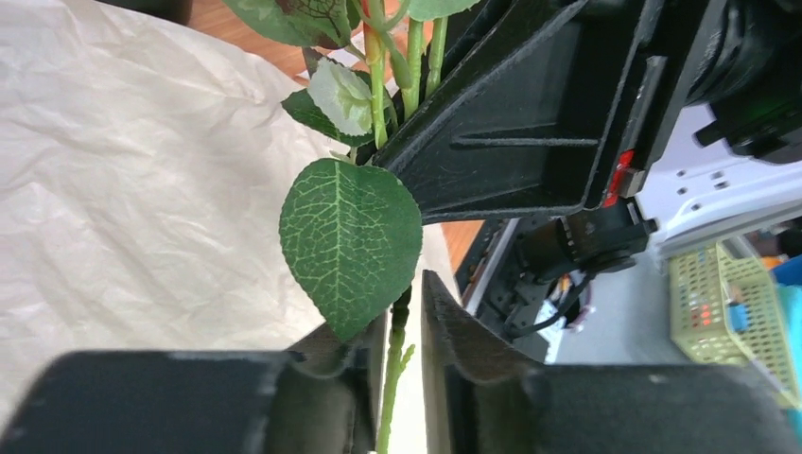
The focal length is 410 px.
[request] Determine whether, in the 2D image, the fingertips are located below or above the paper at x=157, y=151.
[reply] below
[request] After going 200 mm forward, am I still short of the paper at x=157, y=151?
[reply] no
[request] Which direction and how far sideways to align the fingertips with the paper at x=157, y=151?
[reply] left by 187 mm
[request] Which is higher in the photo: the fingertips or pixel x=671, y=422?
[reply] the fingertips
